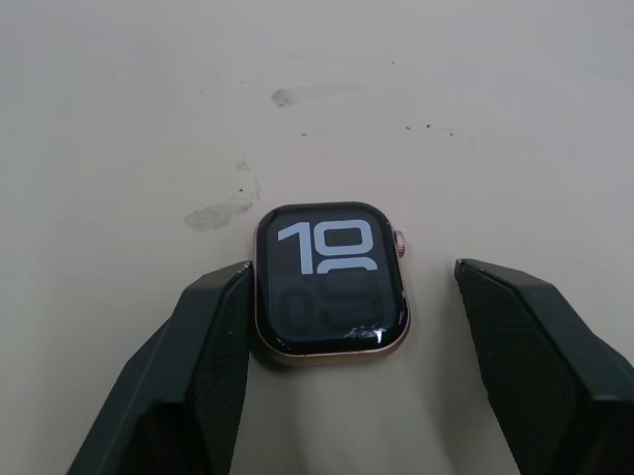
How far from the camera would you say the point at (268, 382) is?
0.093 metres.

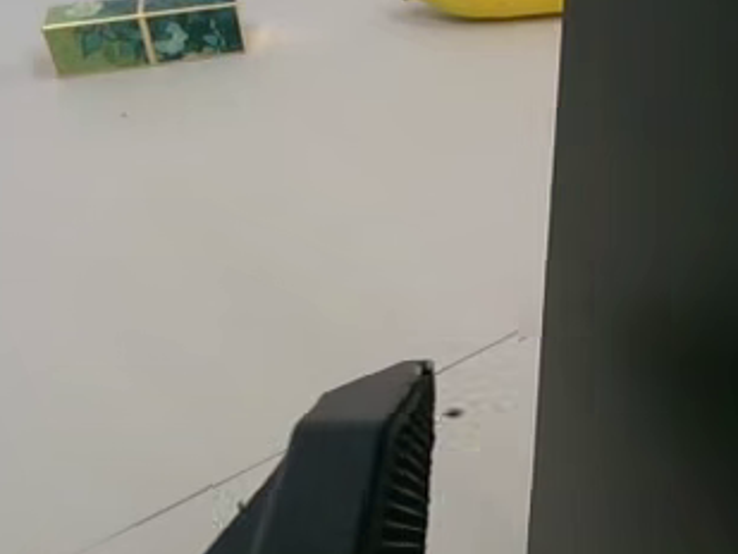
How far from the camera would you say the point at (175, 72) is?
0.385 metres.

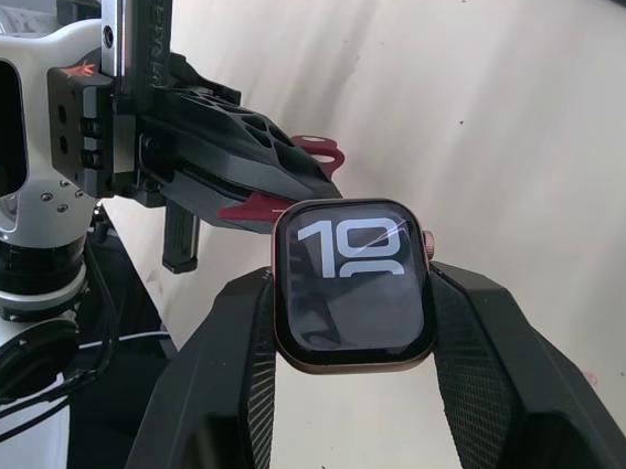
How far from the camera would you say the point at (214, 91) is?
0.158 metres.

